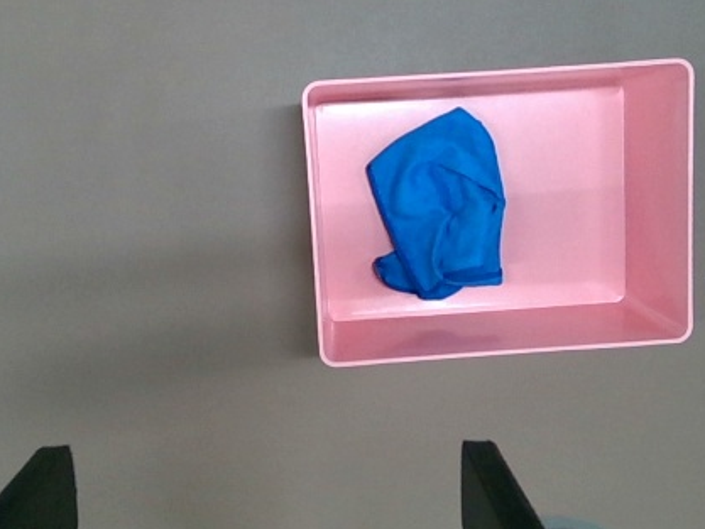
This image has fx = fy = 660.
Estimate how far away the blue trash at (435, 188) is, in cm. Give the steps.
Real size: about 16.8 cm
Opposite edges: (429, 121), (445, 298)
Size in pixels = sqrt((445 - 429)^2 + (298 - 121)^2) = 178 px
Distance = focal length * real size / size in pixels = 660 * 16.8 / 178 = 62.3 cm
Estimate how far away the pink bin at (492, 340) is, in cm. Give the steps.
Real size: about 32.9 cm
Opposite edges: (312, 225), (692, 201)
Size in pixels = sqrt((692 - 312)^2 + (225 - 201)^2) = 381 px
Distance = focal length * real size / size in pixels = 660 * 32.9 / 381 = 57.0 cm
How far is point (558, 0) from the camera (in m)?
0.61
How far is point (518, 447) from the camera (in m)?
0.67
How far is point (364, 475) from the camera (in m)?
0.67
